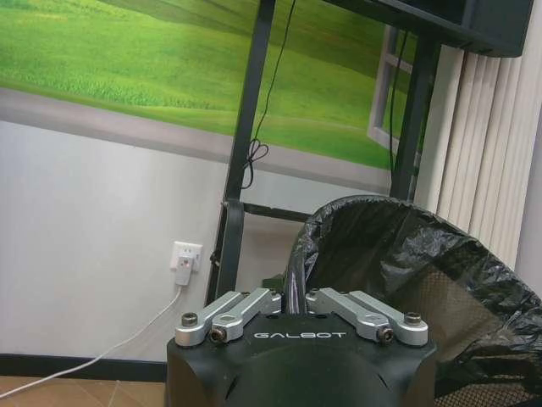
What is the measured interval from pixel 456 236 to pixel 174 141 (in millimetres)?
864

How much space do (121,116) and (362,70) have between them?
0.776 m

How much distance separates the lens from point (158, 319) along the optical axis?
3.325ft

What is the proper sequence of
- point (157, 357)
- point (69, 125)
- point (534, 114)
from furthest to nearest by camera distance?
point (534, 114), point (157, 357), point (69, 125)

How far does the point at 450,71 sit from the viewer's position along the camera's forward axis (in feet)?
3.438

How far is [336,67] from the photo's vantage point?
1089mm

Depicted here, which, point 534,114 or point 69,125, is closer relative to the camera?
point 69,125

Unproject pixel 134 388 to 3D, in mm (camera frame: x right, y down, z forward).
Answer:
(-399, 529, 966)

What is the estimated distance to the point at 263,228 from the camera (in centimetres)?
107.0

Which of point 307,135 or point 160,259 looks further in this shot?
point 307,135

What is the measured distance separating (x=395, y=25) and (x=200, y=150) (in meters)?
0.665

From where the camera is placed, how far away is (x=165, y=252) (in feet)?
3.299

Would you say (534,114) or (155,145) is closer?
(155,145)

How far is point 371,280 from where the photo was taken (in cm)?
29.5

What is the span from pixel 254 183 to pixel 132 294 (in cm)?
49.7

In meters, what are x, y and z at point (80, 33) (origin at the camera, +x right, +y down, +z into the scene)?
(-0.527, -0.481, 0.912)

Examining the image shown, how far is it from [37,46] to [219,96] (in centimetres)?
49.7

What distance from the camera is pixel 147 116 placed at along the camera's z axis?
0.967m

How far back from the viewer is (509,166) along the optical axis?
42.97 inches

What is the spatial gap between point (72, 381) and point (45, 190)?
1.792 feet

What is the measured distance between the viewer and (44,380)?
0.915m

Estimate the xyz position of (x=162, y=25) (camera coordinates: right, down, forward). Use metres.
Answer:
(-0.315, -0.527, 0.959)

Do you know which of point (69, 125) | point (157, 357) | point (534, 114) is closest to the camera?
point (69, 125)
